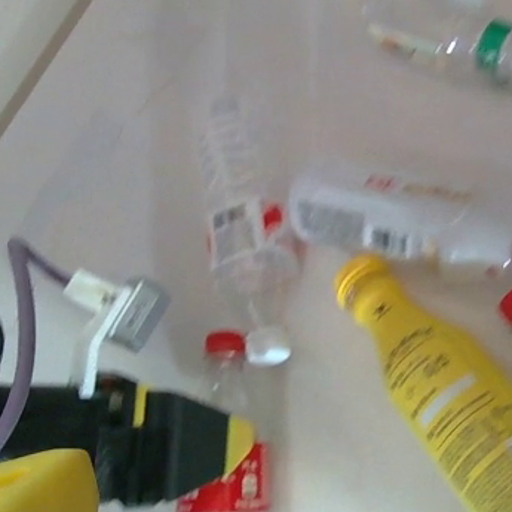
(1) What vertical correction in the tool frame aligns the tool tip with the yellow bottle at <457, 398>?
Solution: Down by 13.7 centimeters.
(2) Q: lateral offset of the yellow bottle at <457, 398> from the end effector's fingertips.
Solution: Right by 6.2 centimeters.
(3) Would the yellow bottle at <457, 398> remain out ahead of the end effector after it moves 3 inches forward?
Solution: Yes.
